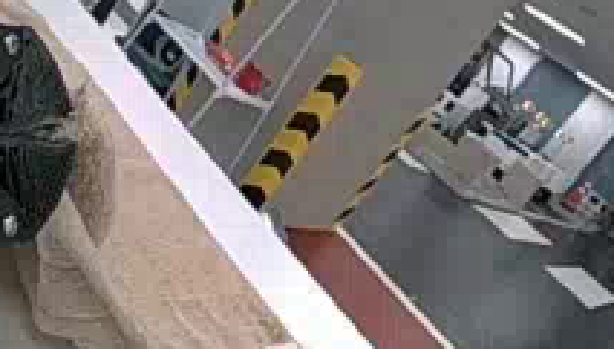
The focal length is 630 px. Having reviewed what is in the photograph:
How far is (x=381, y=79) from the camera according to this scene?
2567 millimetres

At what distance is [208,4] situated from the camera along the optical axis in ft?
9.246

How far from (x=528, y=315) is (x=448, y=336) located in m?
1.569

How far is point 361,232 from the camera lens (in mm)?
3592

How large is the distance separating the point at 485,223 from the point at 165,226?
20.414 feet

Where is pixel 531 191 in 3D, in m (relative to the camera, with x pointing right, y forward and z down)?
(2.903, 8.249, 0.210)

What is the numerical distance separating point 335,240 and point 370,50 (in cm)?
114.4

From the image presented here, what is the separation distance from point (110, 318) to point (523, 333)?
13.315 ft

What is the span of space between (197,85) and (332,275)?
1036mm

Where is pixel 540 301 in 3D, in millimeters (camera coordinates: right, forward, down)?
(1816, 5027, 981)

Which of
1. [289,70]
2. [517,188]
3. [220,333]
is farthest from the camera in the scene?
[517,188]

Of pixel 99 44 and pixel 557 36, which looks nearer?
pixel 99 44

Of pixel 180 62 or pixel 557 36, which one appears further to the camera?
pixel 557 36

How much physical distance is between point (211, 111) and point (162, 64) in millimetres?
429

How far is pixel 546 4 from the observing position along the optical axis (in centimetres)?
826.0

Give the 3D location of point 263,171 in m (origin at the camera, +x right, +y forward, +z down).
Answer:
(-0.178, 2.538, -0.015)

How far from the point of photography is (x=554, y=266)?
6.818m

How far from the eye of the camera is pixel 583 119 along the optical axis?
913.5cm

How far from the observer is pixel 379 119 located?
2759mm

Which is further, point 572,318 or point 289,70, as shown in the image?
point 572,318

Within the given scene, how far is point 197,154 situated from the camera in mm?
610

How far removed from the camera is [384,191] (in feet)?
15.615

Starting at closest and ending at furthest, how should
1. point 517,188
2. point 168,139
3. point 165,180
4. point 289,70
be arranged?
point 165,180 → point 168,139 → point 289,70 → point 517,188
